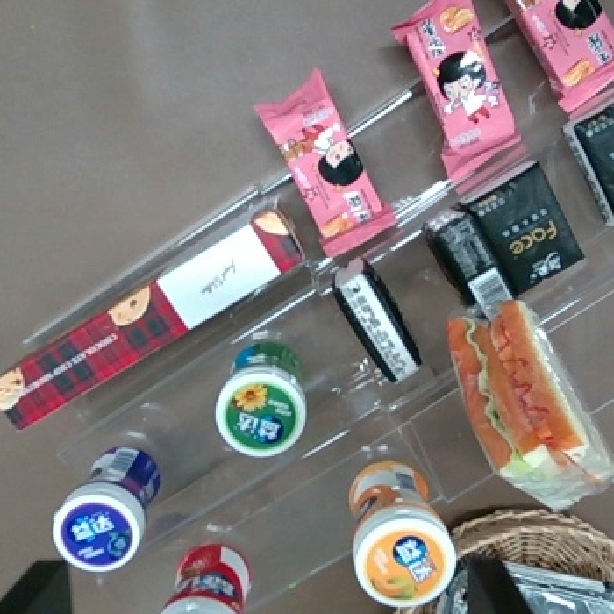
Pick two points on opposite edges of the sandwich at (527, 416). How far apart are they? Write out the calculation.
Actual span ~ 12.9 cm
Edge pixels: (471, 317), (576, 502)
Span in the image = sqrt((576 - 471)**2 + (502 - 317)**2) = 213 px
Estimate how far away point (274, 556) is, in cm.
56.0
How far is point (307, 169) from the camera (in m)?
0.48
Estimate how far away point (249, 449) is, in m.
0.42
